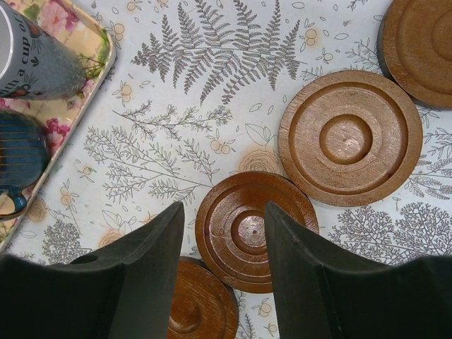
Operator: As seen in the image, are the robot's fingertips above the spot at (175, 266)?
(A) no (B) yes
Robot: B
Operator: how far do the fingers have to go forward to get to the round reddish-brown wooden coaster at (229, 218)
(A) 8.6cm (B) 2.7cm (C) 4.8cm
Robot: C
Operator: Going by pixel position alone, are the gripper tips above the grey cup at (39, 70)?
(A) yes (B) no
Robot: B
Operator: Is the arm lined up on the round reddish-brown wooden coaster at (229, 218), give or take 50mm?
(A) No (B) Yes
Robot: A
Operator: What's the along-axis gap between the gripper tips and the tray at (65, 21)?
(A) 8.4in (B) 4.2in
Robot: A
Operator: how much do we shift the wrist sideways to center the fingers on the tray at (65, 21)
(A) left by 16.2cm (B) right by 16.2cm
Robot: A
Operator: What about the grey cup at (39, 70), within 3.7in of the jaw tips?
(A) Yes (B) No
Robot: B
